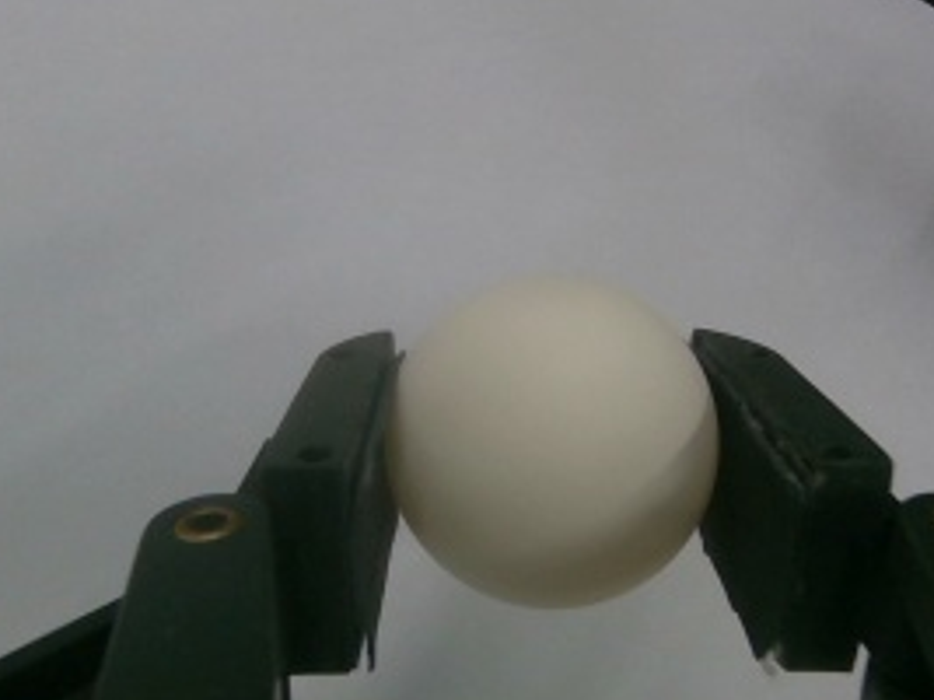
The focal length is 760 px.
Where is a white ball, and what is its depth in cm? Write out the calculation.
Pixel: (554, 411)
Edge pixels: (390, 441), (715, 441)
Span in pixels = 715 - 390 = 325 px
Actual span ≈ 3.3 cm
Distance from the camera = focal length × actual span / span in pixels = 760 × 3.3 / 325 = 7.7 cm
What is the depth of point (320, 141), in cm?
23.5
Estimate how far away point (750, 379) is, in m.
0.077
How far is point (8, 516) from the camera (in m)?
0.151
